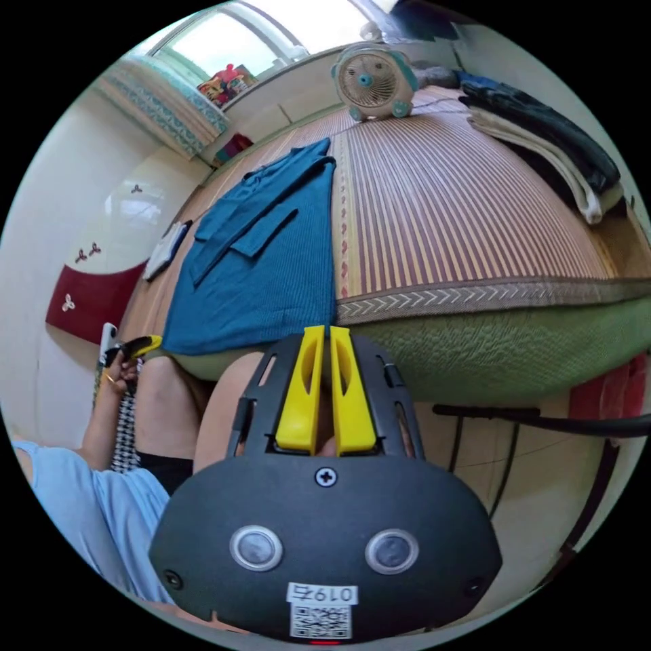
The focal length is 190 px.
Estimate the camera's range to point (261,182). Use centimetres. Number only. 78.7
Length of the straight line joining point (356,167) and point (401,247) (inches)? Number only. 16.5
